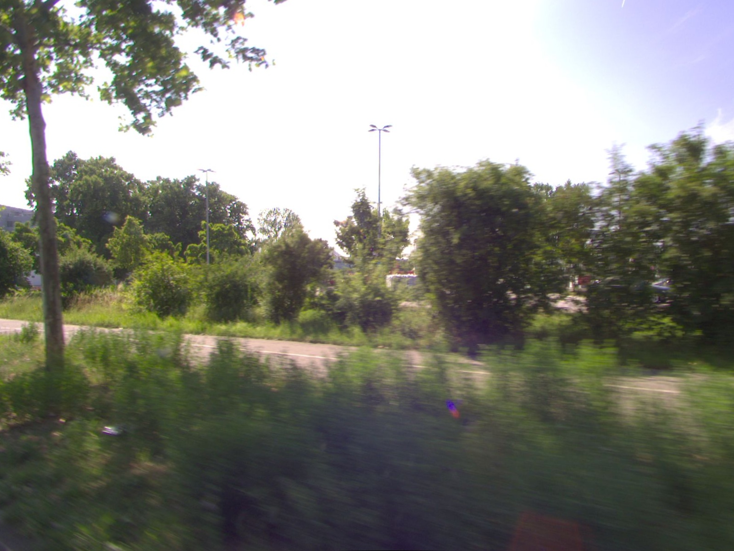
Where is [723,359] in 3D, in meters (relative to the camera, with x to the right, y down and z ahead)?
(6.10, 1.39, 7.38)

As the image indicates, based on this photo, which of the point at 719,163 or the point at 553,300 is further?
the point at 553,300

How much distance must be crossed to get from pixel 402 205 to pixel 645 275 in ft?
17.9

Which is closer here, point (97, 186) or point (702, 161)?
point (702, 161)

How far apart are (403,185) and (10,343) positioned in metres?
10.3

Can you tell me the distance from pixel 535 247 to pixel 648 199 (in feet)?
7.51

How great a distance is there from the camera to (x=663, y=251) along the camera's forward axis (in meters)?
8.05

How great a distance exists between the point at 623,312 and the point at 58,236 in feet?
33.4

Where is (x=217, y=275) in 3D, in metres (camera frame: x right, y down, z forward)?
(-5.45, 0.00, 16.74)

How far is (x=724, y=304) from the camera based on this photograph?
8.08m

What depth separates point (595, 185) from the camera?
29.0ft

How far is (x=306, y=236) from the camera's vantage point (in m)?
14.3

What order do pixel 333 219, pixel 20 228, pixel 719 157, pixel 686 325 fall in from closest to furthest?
1. pixel 719 157
2. pixel 686 325
3. pixel 333 219
4. pixel 20 228

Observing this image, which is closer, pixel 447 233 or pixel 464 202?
pixel 464 202

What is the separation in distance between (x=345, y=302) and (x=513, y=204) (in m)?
5.48

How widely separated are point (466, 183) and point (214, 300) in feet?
35.5

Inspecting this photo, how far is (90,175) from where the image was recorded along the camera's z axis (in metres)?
72.3

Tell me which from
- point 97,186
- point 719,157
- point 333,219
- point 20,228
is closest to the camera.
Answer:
point 719,157

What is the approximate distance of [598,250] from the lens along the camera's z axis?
8894 millimetres

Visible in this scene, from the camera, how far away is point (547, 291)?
941cm

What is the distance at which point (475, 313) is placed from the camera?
994 centimetres

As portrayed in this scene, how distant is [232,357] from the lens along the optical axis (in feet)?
19.9

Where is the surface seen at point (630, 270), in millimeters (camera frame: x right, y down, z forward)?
(5506, -107, 9138)
